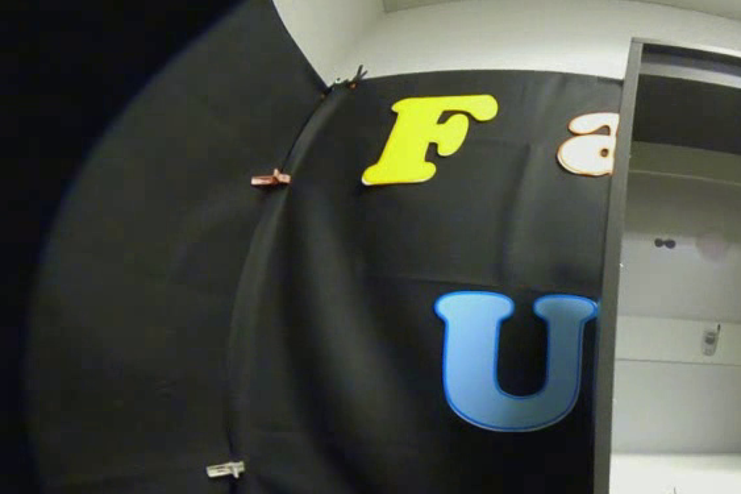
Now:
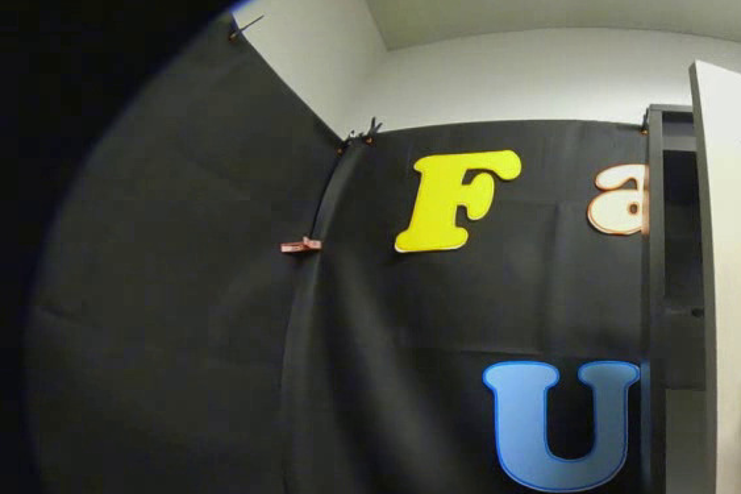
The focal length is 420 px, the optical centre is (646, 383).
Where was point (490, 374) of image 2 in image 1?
[443, 304]
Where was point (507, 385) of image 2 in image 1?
[459, 315]
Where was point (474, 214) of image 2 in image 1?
[444, 150]
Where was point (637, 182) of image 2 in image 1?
[610, 129]
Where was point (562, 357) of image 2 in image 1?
[519, 289]
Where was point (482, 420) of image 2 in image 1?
[431, 353]
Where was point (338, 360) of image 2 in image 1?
[294, 290]
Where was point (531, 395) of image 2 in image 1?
[483, 327]
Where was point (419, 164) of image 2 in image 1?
[397, 105]
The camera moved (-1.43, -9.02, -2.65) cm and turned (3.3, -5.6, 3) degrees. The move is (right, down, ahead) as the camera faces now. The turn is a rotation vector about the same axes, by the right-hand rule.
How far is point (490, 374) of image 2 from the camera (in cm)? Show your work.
Match in image 1: (443, 304)
Lens distortion: too large to triangulate
Depth by eye: about 81.3 cm
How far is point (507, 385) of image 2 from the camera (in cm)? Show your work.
Match in image 1: (459, 315)
Lens distortion: too large to triangulate
Depth by eye: about 81.8 cm
